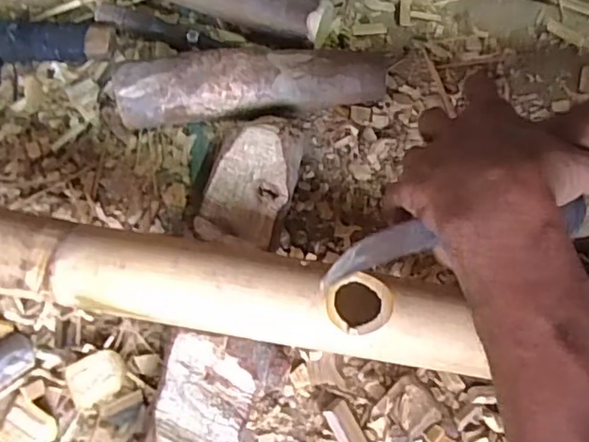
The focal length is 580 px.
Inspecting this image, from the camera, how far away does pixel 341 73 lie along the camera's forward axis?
0.533 meters

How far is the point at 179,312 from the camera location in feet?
1.402

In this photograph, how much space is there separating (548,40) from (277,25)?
29.5 cm

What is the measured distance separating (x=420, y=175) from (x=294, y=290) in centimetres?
13.2

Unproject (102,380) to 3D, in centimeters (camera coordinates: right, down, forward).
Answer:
(-15.3, 12.5, 47.8)

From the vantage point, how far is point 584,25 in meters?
0.602

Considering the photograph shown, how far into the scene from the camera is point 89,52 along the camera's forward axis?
0.572 metres

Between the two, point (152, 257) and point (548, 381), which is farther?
point (152, 257)

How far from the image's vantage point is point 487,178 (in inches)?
10.87

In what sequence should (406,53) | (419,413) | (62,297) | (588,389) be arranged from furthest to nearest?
(406,53)
(419,413)
(62,297)
(588,389)

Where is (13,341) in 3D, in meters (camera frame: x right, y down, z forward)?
(-0.231, 0.098, 0.493)

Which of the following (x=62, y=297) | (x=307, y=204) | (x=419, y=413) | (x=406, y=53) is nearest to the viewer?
(x=62, y=297)

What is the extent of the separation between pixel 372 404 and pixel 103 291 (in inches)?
9.19

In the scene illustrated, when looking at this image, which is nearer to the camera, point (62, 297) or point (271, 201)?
point (62, 297)

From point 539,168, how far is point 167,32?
1.415 feet

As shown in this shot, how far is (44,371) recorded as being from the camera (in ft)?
1.607

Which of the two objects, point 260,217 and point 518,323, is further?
point 260,217

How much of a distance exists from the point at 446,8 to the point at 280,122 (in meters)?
0.255

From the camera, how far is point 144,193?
544 millimetres

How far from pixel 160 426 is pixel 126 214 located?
0.636 ft

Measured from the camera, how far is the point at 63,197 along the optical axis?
53.8 centimetres

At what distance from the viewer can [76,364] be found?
48.0 cm

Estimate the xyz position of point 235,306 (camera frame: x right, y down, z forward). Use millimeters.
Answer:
(-42, 60, 424)
